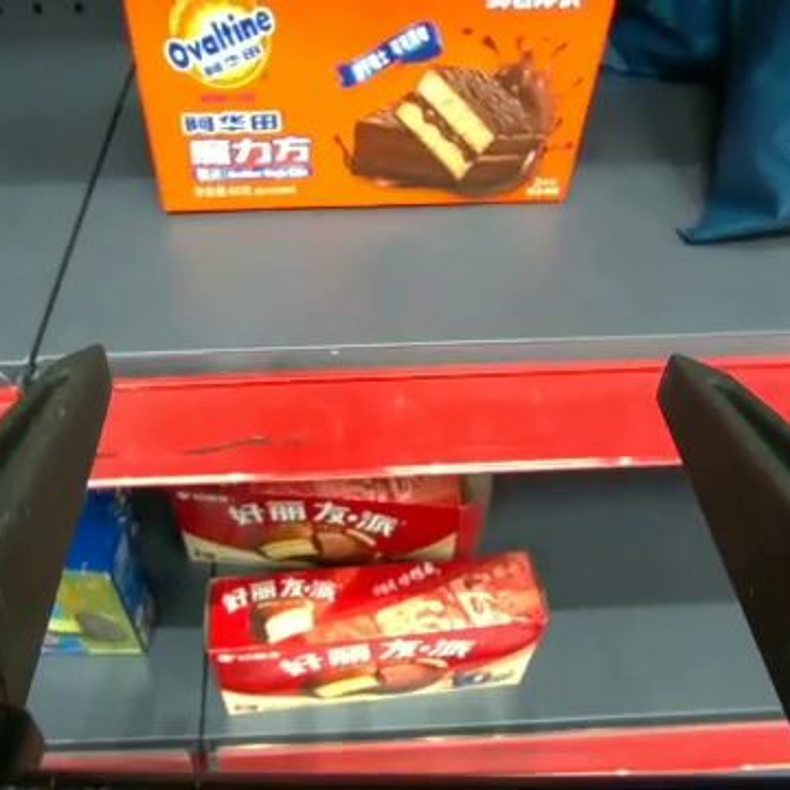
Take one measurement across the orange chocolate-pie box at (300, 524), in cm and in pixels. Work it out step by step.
Actual size ≈ 25.5 cm
Edges: (184, 529), (484, 517)
Size in pixels = √((484 - 184)² + (529 - 517)²) = 300 px
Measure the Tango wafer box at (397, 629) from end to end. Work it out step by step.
Actual size ≈ 23.4 cm
Edges: (210, 647), (546, 616)
Size in pixels = √((546 - 210)² + (647 - 616)²) = 337 px
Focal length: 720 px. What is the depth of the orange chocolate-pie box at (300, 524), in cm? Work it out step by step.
Distance from the camera = focal length · actual size / size in pixels = 720 · 25.5 / 300 = 61.2 cm
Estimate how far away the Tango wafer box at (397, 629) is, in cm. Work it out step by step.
Distance from the camera = focal length · actual size / size in pixels = 720 · 23.4 / 337 = 50.0 cm
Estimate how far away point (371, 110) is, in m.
0.28
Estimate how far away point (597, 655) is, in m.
0.59
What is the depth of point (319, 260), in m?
0.29
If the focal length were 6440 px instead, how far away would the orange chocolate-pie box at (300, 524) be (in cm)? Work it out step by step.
Distance from the camera = focal length · actual size / size in pixels = 6440 · 25.5 / 300 = 547.4 cm
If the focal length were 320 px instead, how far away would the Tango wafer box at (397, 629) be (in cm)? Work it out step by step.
Distance from the camera = focal length · actual size / size in pixels = 320 · 23.4 / 337 = 22.2 cm
